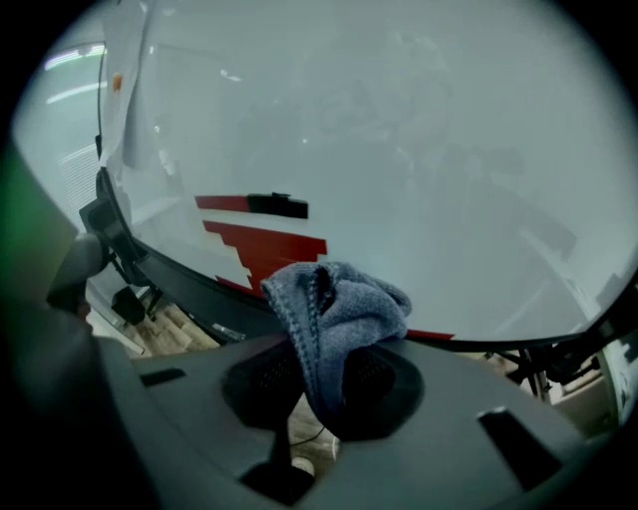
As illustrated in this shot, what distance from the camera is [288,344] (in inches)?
2.94

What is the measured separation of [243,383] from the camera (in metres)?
0.05

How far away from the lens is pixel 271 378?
6.3 centimetres

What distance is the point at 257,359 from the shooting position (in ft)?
0.19

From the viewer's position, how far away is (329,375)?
0.07 m

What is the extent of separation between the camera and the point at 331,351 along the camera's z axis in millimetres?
71

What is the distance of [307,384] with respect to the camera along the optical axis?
0.07m

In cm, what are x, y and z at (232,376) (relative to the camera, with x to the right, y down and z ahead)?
(-3.9, 5.2, 4.8)

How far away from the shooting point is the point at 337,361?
0.07 metres

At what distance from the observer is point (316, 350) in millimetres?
73
